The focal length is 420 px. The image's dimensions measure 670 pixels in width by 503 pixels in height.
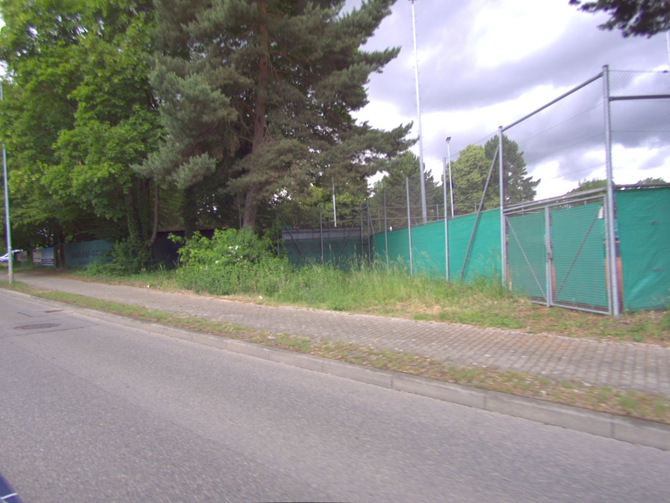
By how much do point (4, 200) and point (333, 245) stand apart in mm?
20124

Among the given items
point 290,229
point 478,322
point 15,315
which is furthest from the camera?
point 290,229

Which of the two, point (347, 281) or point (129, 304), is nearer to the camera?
point (129, 304)

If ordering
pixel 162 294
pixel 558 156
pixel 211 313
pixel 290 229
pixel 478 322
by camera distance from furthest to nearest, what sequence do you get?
pixel 290 229, pixel 162 294, pixel 211 313, pixel 558 156, pixel 478 322

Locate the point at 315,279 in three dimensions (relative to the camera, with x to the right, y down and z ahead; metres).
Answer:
(-0.58, 0.80, 12.08)

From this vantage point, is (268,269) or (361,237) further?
(361,237)

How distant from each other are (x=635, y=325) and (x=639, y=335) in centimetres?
32

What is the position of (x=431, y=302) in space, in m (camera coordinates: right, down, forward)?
(2.16, 1.12, 9.57)

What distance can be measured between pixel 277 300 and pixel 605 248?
22.8ft

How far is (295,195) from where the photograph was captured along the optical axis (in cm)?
1444

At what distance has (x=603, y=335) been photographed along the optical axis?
6178mm

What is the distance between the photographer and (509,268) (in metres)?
10.0

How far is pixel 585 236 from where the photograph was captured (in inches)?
305

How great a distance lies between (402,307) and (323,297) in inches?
81.3

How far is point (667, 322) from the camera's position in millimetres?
6324

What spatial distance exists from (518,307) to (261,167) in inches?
366

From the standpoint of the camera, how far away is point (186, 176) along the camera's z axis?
40.9 feet

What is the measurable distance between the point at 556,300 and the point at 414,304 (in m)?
3.05

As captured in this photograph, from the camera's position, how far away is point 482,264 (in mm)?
11301

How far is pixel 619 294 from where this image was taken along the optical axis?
7.02 m

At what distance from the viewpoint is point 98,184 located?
14.6 m

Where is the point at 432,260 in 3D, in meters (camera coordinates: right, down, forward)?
(3.25, 0.30, 14.32)

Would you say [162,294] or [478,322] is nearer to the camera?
[478,322]
